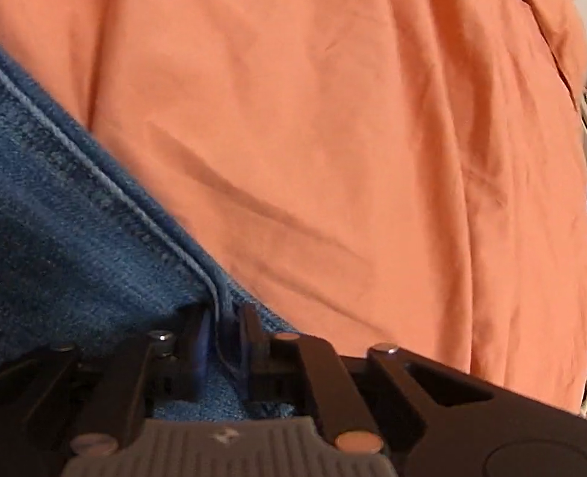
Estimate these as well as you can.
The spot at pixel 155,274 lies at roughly 11cm from the camera.
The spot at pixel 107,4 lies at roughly 12cm from the camera.
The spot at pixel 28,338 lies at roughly 9cm from the camera.
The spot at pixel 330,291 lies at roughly 17cm from the camera.
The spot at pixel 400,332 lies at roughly 20cm from the camera.
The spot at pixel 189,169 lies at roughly 14cm from the camera.
